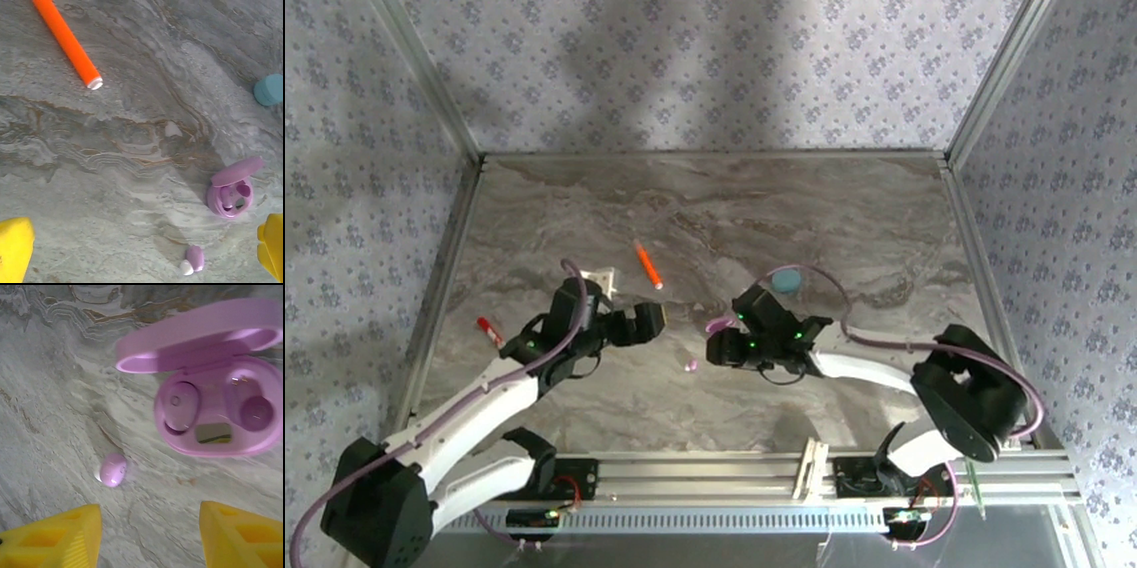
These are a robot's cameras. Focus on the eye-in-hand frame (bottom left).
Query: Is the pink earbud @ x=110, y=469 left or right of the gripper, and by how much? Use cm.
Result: Left: 2.3 centimeters.
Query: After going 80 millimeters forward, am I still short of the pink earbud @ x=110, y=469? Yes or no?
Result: No.
